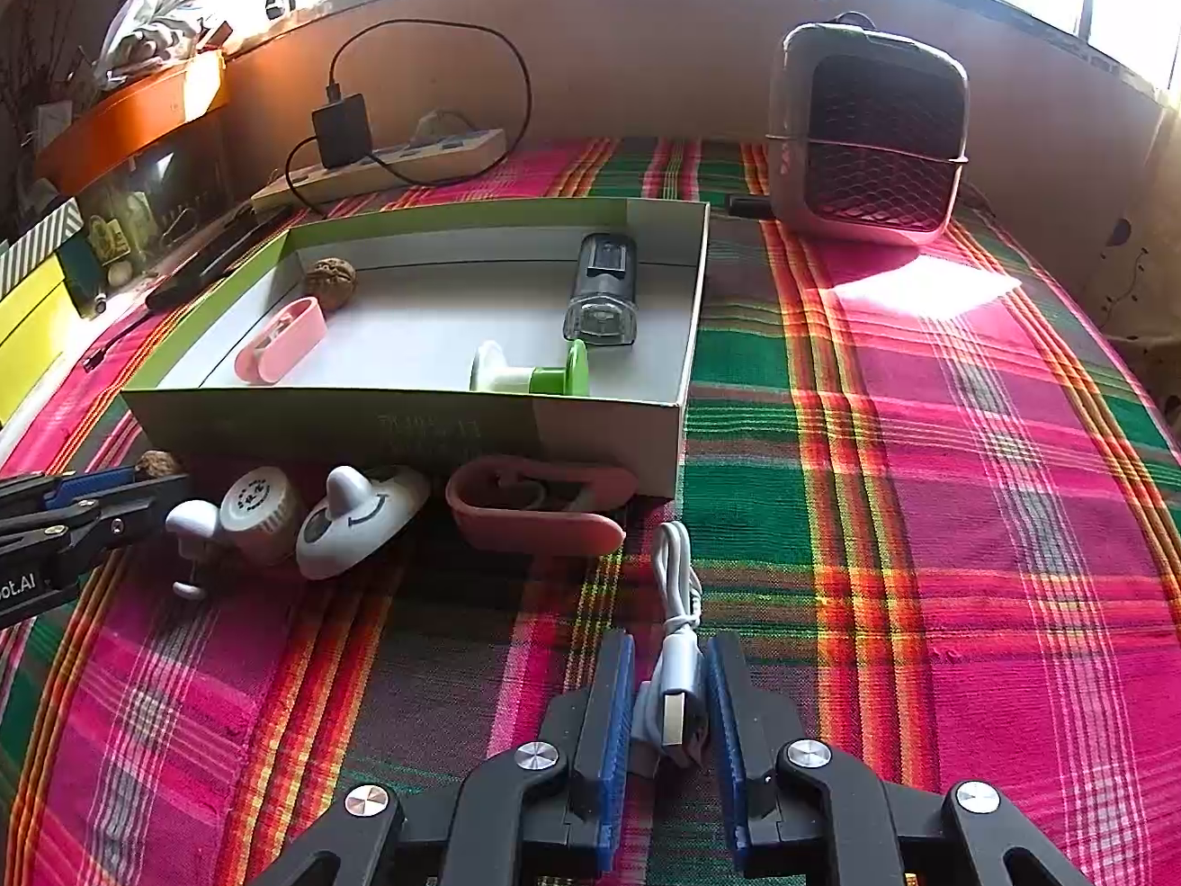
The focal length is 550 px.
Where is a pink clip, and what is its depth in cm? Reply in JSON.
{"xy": [495, 493], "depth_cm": 14.3}
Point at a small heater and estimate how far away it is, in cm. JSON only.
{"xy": [870, 111], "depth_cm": 21.8}
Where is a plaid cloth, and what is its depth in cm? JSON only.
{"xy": [954, 537], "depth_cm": 15.4}
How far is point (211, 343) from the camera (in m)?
0.20
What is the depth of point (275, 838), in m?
0.09
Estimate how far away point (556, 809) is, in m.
0.07
